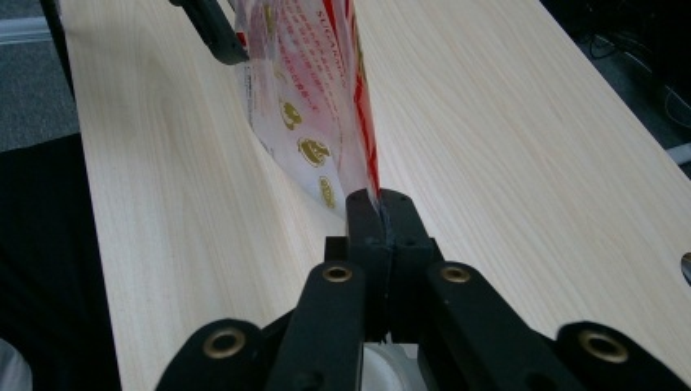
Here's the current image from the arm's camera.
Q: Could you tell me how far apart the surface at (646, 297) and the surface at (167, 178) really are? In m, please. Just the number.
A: 0.45
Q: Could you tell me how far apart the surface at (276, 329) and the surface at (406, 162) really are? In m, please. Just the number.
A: 0.30
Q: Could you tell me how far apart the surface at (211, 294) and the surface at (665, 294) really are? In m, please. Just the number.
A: 0.42
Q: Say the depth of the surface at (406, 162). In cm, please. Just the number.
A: 35
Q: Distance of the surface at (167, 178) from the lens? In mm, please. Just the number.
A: 297
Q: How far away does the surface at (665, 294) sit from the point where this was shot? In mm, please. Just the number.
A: 339
